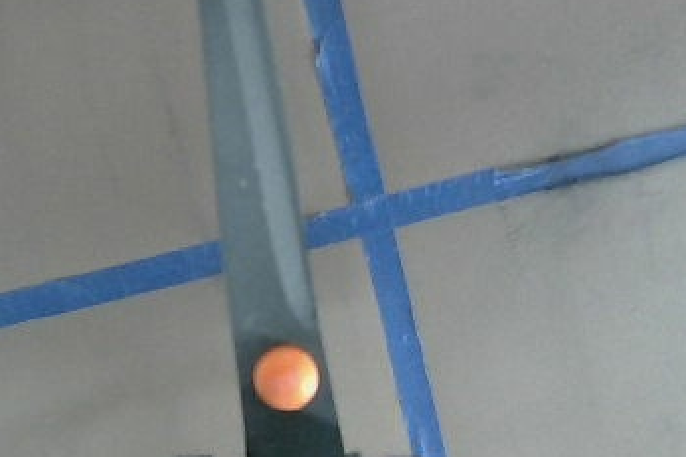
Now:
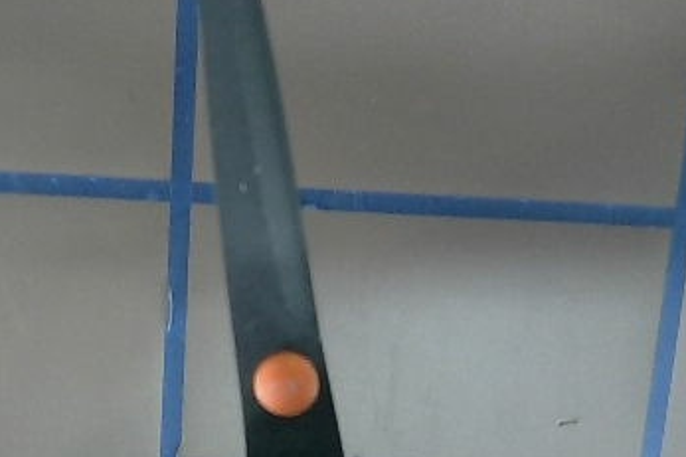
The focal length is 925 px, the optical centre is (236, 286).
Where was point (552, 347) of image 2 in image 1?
out of view
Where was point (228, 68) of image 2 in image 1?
moved
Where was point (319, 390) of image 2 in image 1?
moved
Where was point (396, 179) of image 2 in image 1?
out of view
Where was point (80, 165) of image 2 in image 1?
out of view
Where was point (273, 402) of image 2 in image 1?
moved
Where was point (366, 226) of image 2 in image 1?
out of view
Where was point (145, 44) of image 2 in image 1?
out of view
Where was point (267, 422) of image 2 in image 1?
moved
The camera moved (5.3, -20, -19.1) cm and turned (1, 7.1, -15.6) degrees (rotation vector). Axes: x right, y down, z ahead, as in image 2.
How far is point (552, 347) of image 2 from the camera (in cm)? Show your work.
In image 1: out of view, so can't triangulate
Estimated depth ≈ 43.5 cm
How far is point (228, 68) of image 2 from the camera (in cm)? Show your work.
In image 1: it moved, so can't triangulate
Estimated depth ≈ 15.1 cm
